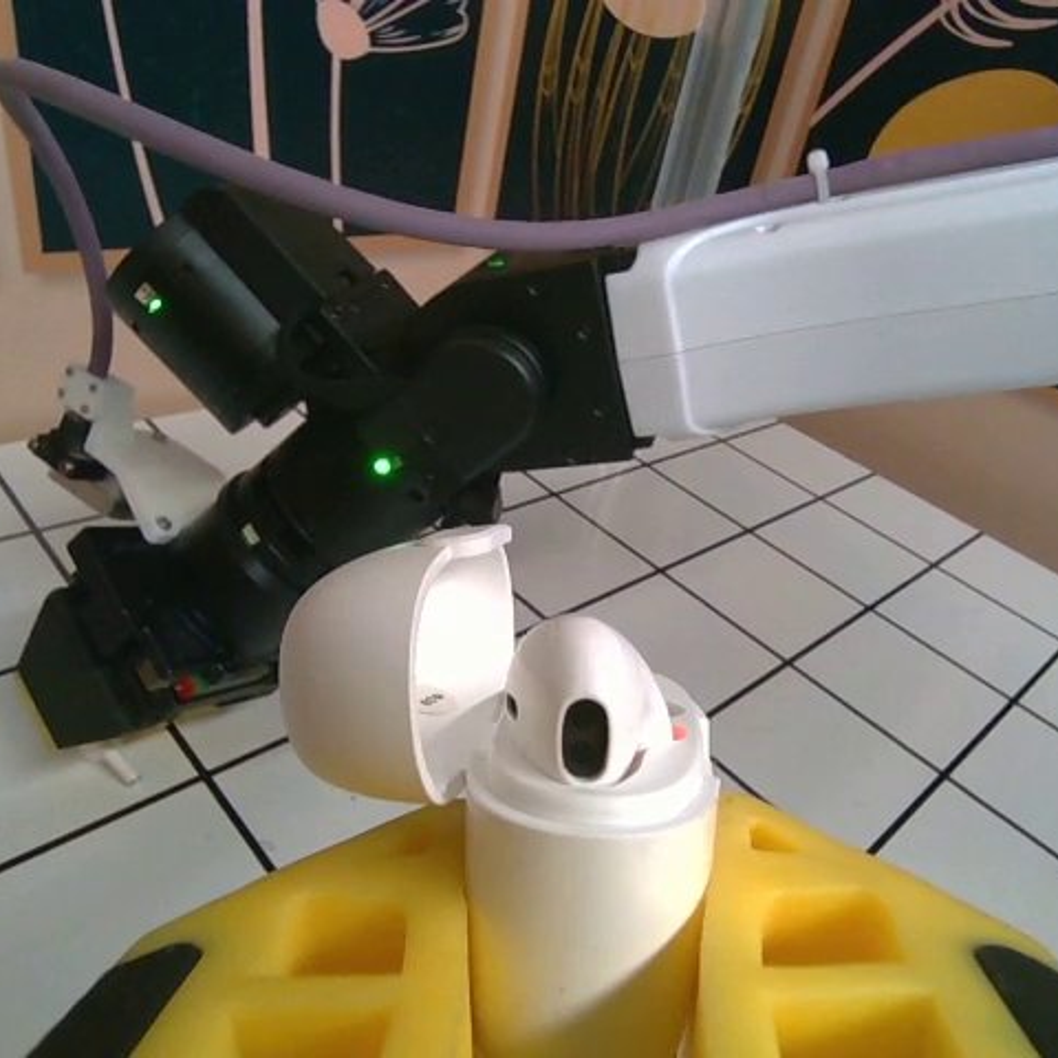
> Tap the white earbud near (x=585, y=706) on its left side, camera view. Does the white earbud near (x=585, y=706) end up closer or farther, relative to the lid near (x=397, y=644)?
farther
> Seen from the camera, is the motion right or left when the hand shifts sideways from where the lid is to where the white earbud near (x=585, y=706) is?
right
